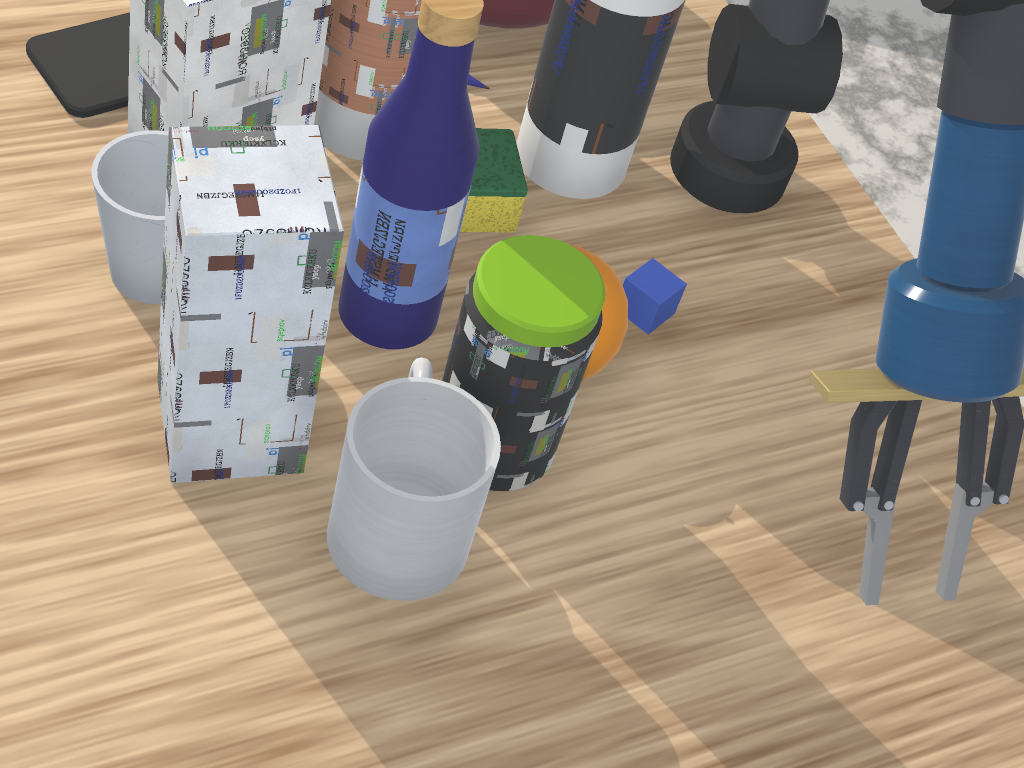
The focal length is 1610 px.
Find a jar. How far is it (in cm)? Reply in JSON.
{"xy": [527, 346], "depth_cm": 80.0}
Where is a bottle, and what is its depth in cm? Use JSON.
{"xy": [414, 186], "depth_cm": 84.3}
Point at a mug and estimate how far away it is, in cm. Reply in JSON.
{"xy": [415, 457], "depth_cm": 86.3}
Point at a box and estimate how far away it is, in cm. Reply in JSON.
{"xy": [244, 297], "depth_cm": 75.2}
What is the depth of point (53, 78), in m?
1.019
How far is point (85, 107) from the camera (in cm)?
100.8
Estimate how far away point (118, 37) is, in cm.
105.5
